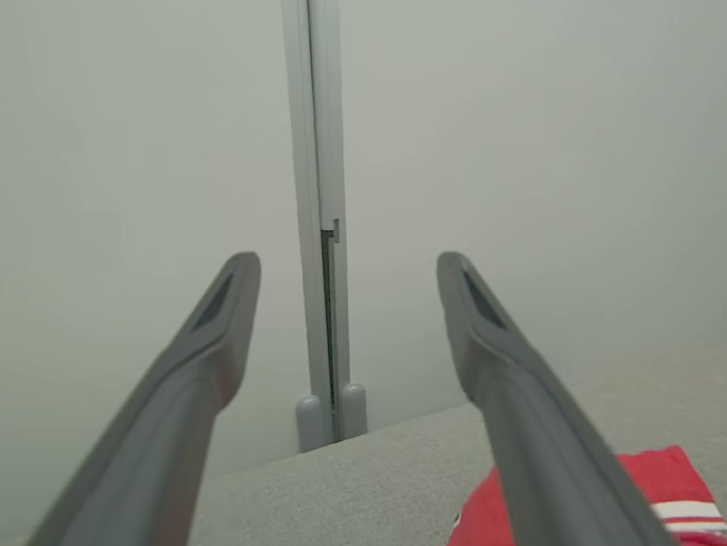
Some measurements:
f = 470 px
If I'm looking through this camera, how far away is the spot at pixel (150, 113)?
50.5cm
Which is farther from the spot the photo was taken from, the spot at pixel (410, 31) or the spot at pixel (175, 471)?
The spot at pixel (410, 31)
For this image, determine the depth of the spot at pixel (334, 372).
71.3cm
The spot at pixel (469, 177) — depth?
68.1cm
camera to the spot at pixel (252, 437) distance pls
67.5cm
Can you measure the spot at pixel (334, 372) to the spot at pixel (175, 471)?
66.1cm
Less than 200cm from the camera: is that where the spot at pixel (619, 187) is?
Yes
